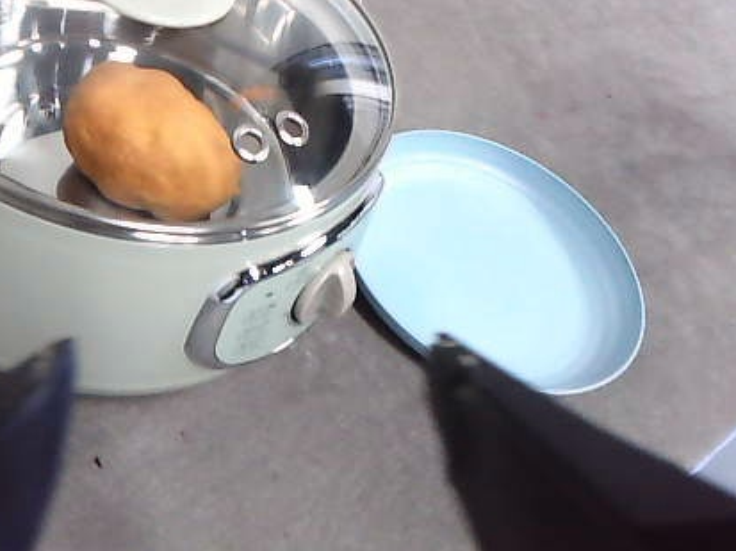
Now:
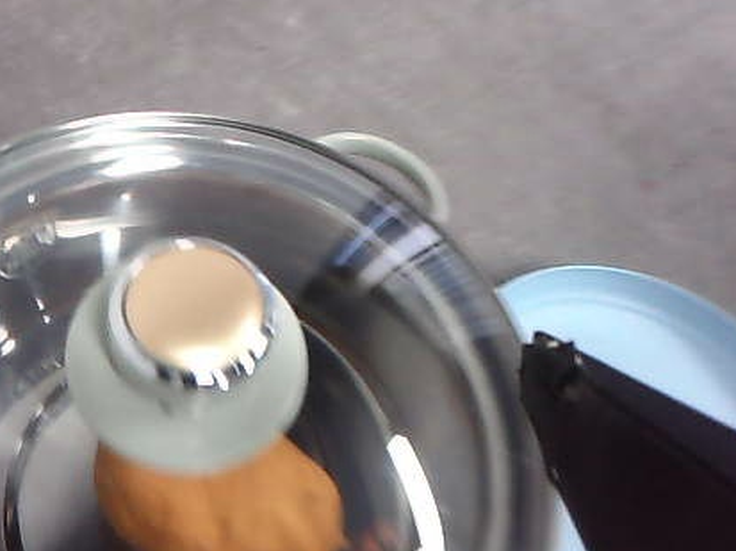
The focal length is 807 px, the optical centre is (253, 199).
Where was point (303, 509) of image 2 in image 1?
[212, 157]
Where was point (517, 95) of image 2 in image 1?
[453, 35]
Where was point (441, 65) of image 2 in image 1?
[395, 1]
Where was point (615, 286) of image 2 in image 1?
[496, 160]
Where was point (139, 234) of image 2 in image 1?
out of view
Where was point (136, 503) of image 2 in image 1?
[91, 124]
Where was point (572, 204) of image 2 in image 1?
[478, 112]
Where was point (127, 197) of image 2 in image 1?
out of view
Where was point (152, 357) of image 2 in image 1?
out of view
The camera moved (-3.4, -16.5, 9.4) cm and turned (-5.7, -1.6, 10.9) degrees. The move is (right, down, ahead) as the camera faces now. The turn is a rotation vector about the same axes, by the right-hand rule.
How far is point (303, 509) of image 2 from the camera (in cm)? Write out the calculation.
In image 1: (212, 157)
Lens distortion: small
Corrected for the turn = (212, 157) rotated by (5.7, 1.6, -10.9) degrees = (219, 83)
Shift in y = 83 − 509 = -426 px
Pixels from centre = 83 − 199 = -116 px
Depth = (focal length × move down − pixels from centre × move ahead) ÷ shift = (807 × (-16.5) − (-116) × 9.4) ÷ (-426) = (-13315.5 − (-1090.4)) ÷ (-426) = -12225.1 ÷ (-426) = 28.7 cm
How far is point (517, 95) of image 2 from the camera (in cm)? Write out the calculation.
In image 1: (453, 35)
Lens distortion: small
Corrected for the turn = (453, 35) rotated by (5.7, 1.6, -10.9) degrees = (439, -90)
Shift in y = -90 − 95 = -185 px
Pixels from centre = -90 − 199 = -289 px
Depth = (focal length × move down − pixels from centre × move ahead) ÷ shift = (807 × (-16.5) − (-289) × 9.4) ÷ (-185) = (-13315.5 − (-2716.6)) ÷ (-185) = -10598.9 ÷ (-185) = 57.3 cm
